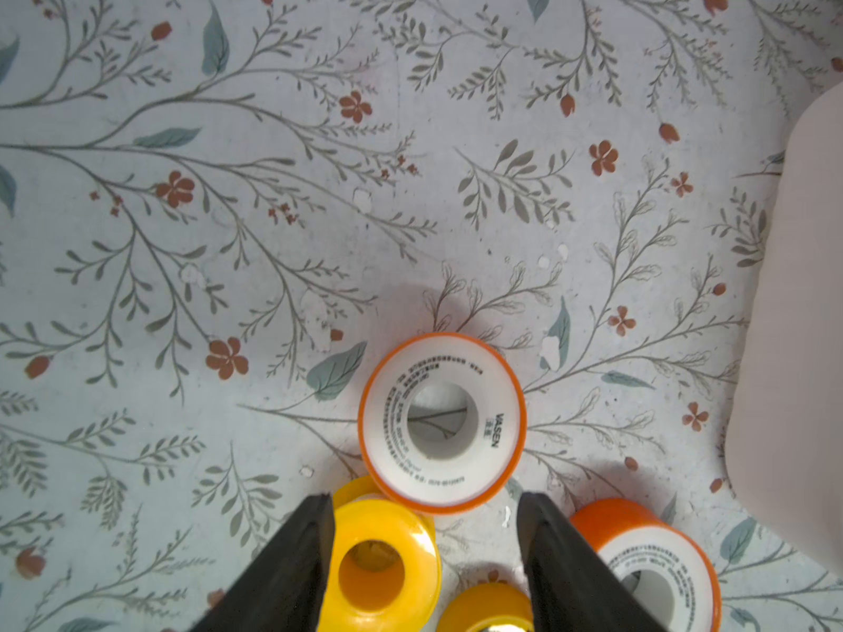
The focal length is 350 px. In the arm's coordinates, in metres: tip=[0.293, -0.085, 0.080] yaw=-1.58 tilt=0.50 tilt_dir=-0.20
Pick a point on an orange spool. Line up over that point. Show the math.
Orange spool: at (443, 422)
Spot straight below the gripper: (423, 445)
Offset right in the picture ≈ 0.011 m
Offset up in the picture ≈ 0.003 m
Picture right, in the arm's axes = (cos(yaw), sin(yaw)) = (cos(-1.58), sin(-1.58)) = (-0.009, -1.000)
Picture up, in the arm's axes = (-sin(yaw), cos(yaw)) = (1.000, -0.009)
Move = offset right × picture right + offset up × picture up = 0.011 × (-0.009, -1.000) + 0.003 × (1.000, -0.009) = (0.003, -0.011) m
Goal = tip + move = (0.293, -0.085) + (0.003, -0.011) = (0.296, -0.096) m
Distance to move = √(0.003² + (-0.011)²) = 0.011 m
Lined up before the move (within 0.02 m)? 0.011 < 0.02, so yes
